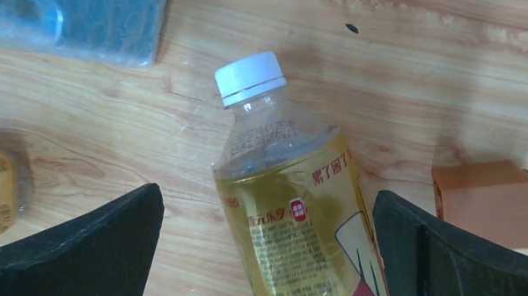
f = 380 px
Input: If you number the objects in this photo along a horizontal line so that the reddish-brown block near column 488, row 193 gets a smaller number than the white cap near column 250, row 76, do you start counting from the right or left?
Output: Right.
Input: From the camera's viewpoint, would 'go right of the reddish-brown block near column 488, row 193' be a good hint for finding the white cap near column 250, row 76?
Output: No.
